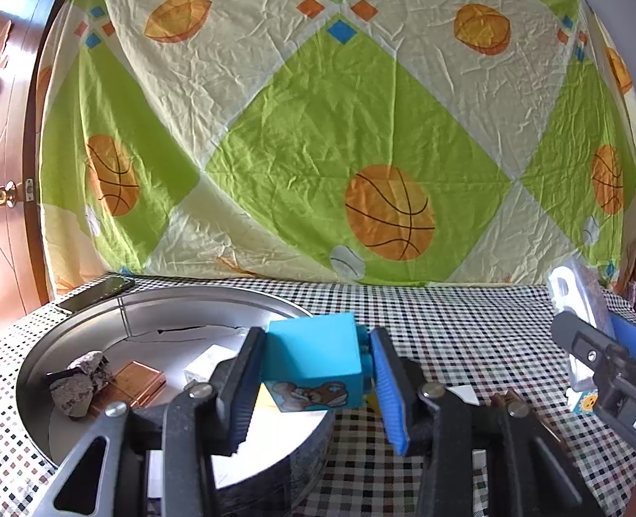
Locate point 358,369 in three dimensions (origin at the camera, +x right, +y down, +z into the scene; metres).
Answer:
(0.015, 0.041, 0.102)

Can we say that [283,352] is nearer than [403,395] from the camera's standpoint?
No

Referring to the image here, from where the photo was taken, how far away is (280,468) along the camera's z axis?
109mm

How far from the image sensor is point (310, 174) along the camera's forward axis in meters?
0.442

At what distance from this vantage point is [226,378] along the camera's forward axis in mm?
84

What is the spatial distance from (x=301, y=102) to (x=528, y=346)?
47.5 centimetres

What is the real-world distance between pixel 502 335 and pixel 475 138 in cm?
31.8

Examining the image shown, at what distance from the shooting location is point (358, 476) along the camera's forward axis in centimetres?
15.8

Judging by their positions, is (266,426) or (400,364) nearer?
(400,364)

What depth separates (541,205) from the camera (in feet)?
1.434

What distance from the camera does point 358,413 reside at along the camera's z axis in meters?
0.221

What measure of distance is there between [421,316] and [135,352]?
37.6cm

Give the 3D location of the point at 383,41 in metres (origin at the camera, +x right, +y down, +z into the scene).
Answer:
(0.106, -0.352, 0.372)

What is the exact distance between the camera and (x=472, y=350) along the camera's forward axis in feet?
1.013

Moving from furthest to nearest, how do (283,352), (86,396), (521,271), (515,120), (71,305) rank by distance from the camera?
(521,271), (515,120), (71,305), (86,396), (283,352)

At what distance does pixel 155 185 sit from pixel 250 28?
0.319 metres

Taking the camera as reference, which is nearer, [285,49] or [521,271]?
[285,49]

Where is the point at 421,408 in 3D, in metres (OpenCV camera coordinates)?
(0.030, 0.043, 0.073)

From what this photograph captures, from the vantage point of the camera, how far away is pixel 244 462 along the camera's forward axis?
0.527 feet

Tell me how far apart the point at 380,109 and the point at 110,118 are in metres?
0.492

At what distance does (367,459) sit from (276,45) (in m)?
0.537

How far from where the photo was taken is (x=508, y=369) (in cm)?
26.3

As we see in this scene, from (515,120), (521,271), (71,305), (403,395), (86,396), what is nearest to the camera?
(403,395)
